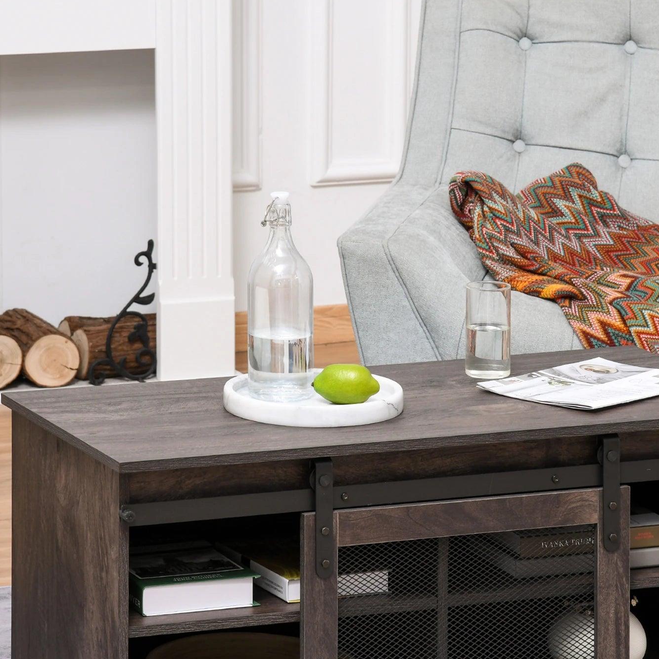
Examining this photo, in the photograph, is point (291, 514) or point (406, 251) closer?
point (291, 514)

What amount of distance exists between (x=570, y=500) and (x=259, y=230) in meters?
4.42

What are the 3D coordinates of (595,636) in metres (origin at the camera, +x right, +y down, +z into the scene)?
(0.34, 0.39, 3.96)

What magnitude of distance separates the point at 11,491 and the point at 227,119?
87.4 inches

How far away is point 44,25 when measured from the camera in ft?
23.9

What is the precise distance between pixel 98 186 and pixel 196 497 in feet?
14.5

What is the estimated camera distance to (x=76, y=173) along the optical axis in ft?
26.1

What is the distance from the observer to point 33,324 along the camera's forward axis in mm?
7656

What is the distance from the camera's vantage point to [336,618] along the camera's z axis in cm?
375

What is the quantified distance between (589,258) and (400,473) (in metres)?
1.68

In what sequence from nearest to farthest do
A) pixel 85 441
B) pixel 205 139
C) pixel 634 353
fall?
pixel 85 441, pixel 634 353, pixel 205 139

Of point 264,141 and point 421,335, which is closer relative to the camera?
point 421,335

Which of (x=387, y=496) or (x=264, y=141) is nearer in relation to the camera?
(x=387, y=496)

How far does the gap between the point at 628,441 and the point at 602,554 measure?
0.15m

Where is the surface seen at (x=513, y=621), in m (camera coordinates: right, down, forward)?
(0.23, 0.37, 3.92)

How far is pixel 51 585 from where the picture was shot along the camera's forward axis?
3924 millimetres

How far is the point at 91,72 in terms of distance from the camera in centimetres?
786

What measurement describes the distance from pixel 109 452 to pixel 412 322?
1544mm

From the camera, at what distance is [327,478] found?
145 inches

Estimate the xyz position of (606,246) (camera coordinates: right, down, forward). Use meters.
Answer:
(0.49, -0.15, 5.47)

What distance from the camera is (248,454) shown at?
3582 millimetres

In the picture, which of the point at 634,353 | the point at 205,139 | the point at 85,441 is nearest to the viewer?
the point at 85,441

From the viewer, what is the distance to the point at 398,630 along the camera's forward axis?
3.84 meters
